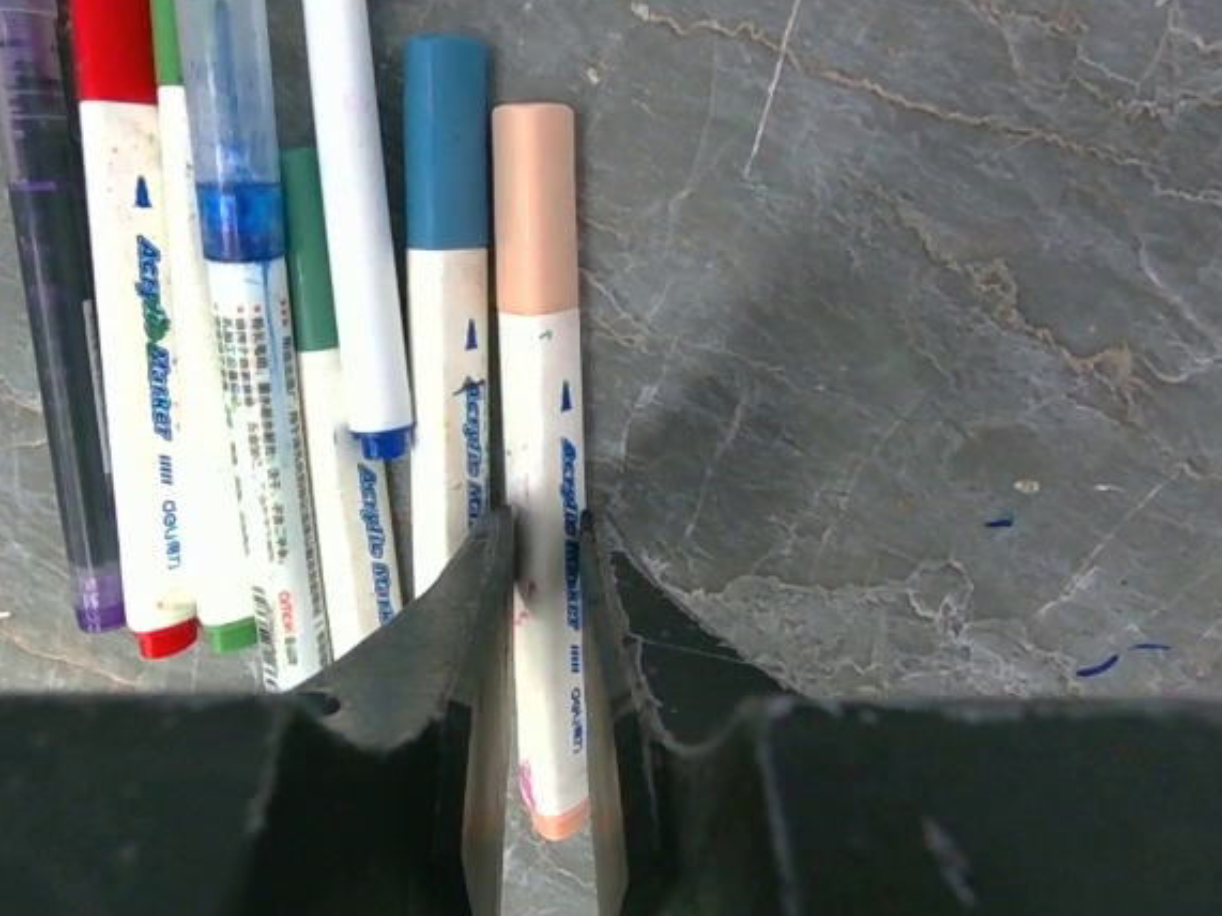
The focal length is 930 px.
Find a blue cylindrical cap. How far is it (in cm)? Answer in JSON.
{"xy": [446, 58], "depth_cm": 13.2}
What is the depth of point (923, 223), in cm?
14.0
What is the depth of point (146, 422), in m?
0.150
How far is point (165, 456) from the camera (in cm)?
15.1
